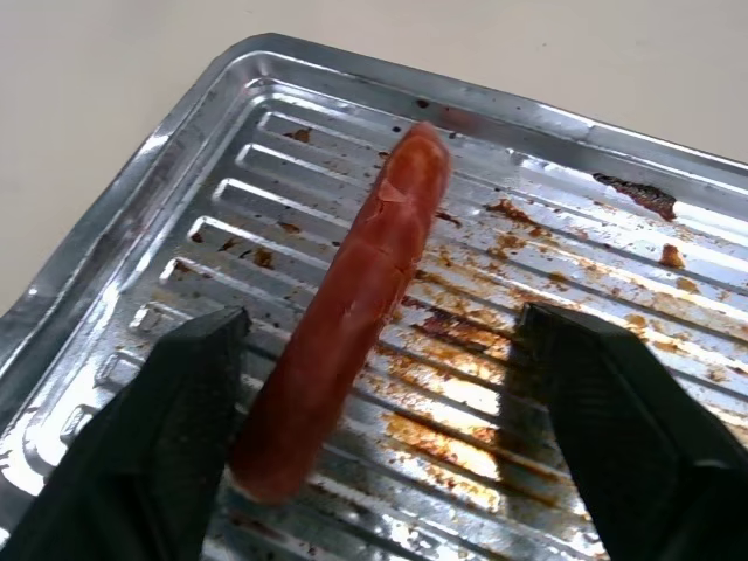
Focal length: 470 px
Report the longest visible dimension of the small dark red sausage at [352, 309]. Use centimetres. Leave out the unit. 10
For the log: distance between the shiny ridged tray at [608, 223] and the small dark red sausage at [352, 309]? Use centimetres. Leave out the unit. 8
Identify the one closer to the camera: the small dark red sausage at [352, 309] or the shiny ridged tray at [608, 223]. small dark red sausage
